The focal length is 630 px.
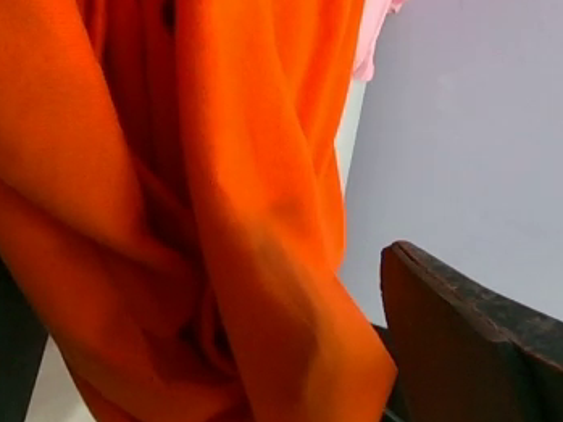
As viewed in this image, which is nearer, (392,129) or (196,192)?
(196,192)

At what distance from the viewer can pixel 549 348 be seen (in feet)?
0.276

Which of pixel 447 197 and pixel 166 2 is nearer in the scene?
pixel 166 2

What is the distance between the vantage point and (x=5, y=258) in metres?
0.106

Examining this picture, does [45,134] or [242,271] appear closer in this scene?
[45,134]

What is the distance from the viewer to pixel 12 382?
5.01 inches

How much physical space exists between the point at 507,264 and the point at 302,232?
648 millimetres

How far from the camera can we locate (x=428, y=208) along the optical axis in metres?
0.733

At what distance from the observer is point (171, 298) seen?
0.119 m

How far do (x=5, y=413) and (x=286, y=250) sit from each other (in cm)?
6.6

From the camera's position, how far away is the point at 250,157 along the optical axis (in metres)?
0.116

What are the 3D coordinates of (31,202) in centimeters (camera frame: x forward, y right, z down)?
(10.1, -4.1, -0.1)

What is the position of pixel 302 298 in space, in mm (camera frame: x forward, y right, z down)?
(117, 4, 16)

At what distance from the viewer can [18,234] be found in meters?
0.103

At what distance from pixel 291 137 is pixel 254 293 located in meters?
0.031

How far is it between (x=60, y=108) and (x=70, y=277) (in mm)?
32

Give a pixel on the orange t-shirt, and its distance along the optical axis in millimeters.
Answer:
(247,107), 115 millimeters

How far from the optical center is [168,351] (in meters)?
0.122
